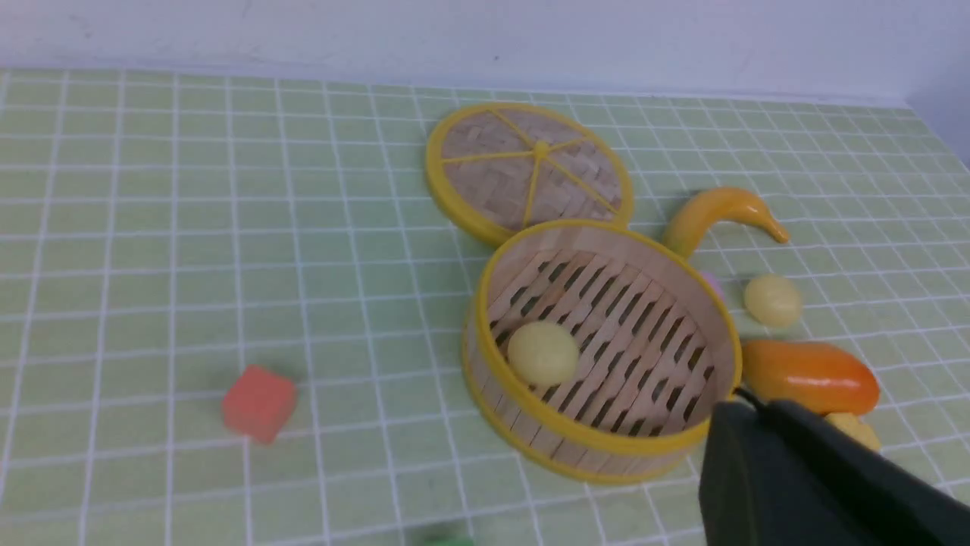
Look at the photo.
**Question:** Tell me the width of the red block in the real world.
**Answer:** 1.7 inches

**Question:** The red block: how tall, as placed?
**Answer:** 1.5 inches

